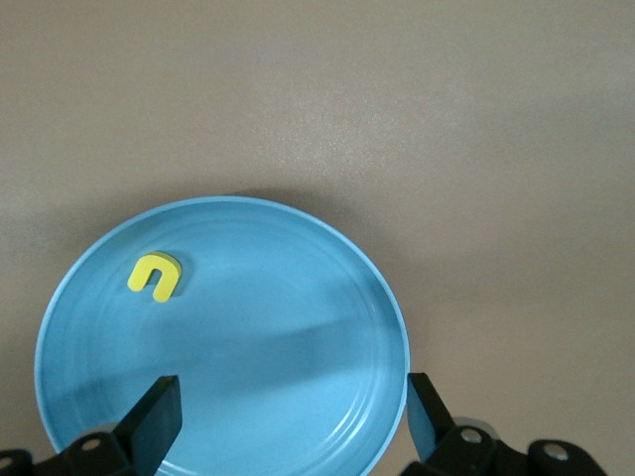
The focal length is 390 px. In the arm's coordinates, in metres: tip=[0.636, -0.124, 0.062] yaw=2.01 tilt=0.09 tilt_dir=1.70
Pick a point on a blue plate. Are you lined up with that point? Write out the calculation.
Blue plate: at (279, 329)
Going straight down, the gripper lands at: (291, 325)
Offset right in the picture ≈ -0.008 m
Offset up in the picture ≈ -0.002 m
Picture right, in the arm's axes = (cos(yaw), sin(yaw)) = (cos(2.01), sin(2.01)) = (-0.425, 0.905)
Picture up, in the arm's axes = (-sin(yaw), cos(yaw)) = (-0.905, -0.425)
Move = offset right × picture right + offset up × picture up = -0.008 × (-0.425, 0.905) + (-0.002) × (-0.905, -0.425) = (0.005, -0.006) m
Target = tip + move = (0.636, -0.124) + (0.005, -0.006) = (0.641, -0.130) m
Distance to move = √(0.005² + (-0.006)²) = 0.008 m
Lined up (within 0.02 m)? 0.008 < 0.02, so yes
